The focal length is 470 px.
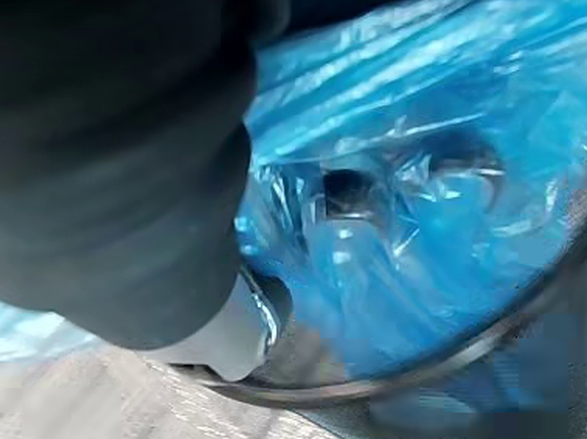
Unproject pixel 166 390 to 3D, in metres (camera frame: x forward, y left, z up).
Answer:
(0.488, 0.132, -0.179)

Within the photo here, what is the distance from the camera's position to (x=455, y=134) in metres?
0.114

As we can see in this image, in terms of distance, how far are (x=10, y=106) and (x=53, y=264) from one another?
0.094 feet

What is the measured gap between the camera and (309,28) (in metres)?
0.087

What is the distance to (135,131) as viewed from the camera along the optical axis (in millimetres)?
54

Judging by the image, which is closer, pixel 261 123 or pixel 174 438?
pixel 261 123

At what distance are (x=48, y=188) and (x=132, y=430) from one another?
497 mm

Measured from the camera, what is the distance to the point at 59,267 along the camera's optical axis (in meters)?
0.070

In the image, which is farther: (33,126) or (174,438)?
(174,438)

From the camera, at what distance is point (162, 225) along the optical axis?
7.1 cm

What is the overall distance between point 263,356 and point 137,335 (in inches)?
1.58

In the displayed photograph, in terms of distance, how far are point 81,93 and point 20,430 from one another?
65.4cm

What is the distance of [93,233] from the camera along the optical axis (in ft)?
0.211

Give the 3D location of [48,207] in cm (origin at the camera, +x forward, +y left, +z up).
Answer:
(5.8, 2.9, 0.1)

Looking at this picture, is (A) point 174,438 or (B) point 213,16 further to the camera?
(A) point 174,438

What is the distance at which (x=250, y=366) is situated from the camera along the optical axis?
12.3 centimetres

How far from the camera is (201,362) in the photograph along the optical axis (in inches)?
4.52

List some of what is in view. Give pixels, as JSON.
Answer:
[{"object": "bag", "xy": [444, 121]}, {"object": "small black bin", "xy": [507, 421]}]
